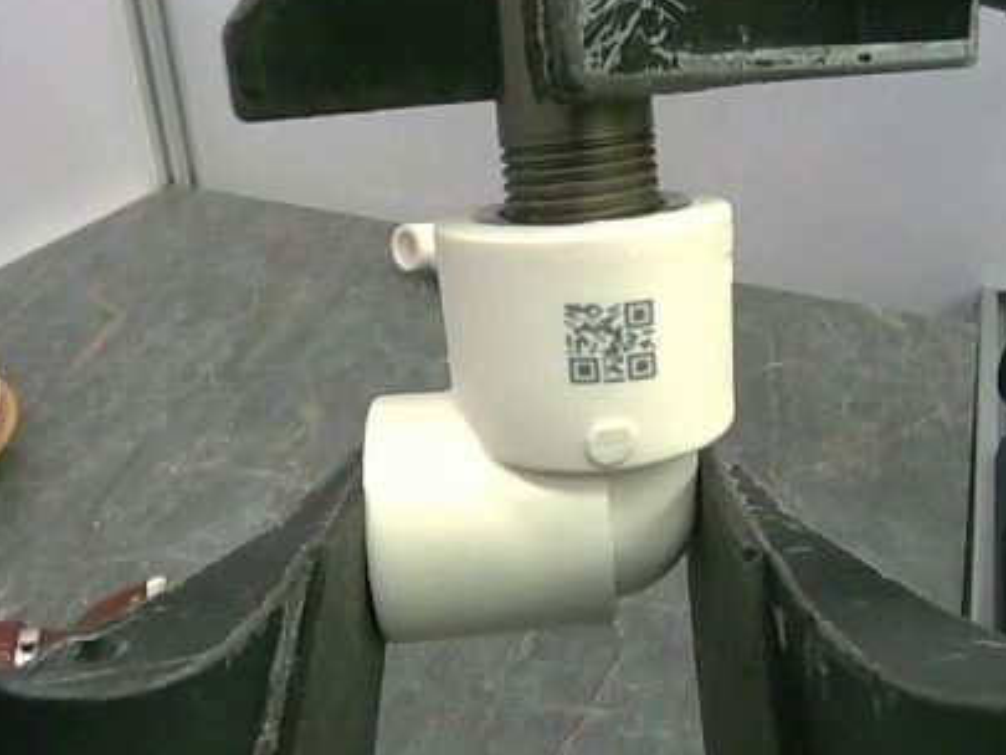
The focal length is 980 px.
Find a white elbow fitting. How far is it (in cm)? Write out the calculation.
Pixel: (530, 490)
Edge pixels: (368, 422), (730, 417)
Size in the image = sqrt((730 - 368)^2 + (422 - 417)^2) = 362 px
Real size ≈ 4.7 cm
Depth = focal length * real size / size in the image = 980 * 4.7 / 362 = 12.7 cm
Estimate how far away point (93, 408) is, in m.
0.58
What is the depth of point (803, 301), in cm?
70.7
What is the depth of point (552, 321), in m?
0.11
